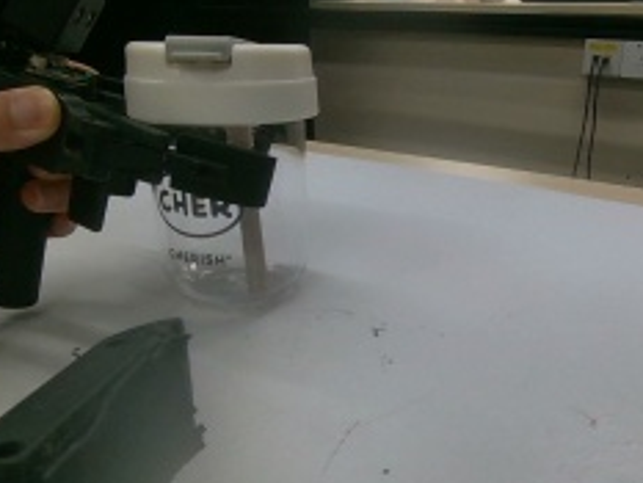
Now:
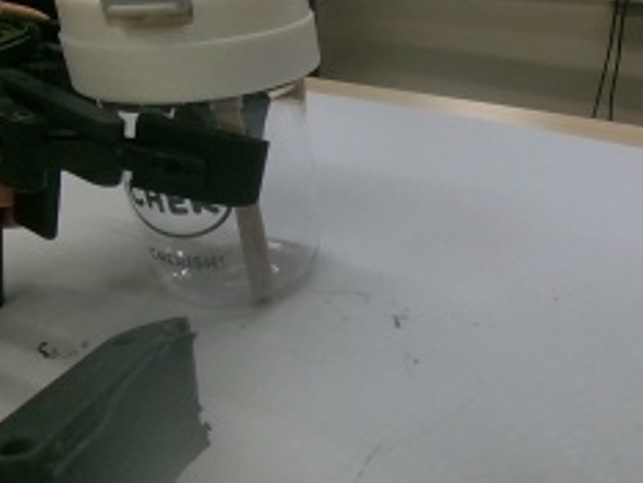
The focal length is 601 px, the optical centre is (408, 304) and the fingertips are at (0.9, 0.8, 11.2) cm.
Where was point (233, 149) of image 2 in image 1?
[250, 159]
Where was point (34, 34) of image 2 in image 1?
[92, 81]
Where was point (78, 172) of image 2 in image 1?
[133, 172]
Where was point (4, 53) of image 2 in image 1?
[79, 90]
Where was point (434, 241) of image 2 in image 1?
[410, 270]
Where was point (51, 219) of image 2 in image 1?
[100, 216]
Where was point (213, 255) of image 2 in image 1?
[222, 254]
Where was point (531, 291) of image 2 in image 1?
[492, 310]
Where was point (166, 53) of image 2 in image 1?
[208, 89]
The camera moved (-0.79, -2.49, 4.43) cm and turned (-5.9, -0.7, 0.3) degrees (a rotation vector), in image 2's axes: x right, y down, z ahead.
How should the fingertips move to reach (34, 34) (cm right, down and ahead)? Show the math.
Same point in image 1: (92, 81)
Lens distortion: small
Corrected for the turn = (92, 81) rotated by (5.9, 0.7, -0.3) degrees = (86, 11)
Disparity in x = 86 - 34 = 52 px
Pixels from centre = 86 - 408 = -322 px
Depth = (focal length × move right - pixels from centre × move ahead) / disparity = (601 × (-0.79) - (-322) × 4.43) / 52 = (-474.79 - (-1426.46)) / 52 = 951.67 / 52 = 18.3 cm
Right of the camera ≈ -11.5 cm
Down from the camera ≈ -8.4 cm
Offset = (right, down, depth) - fingertips = (-11.5, -8.4, 18.3) - (0.9, 0.8, 11.2) = (-12.4, -9.2, 7.1) cm
Between the fingers? no
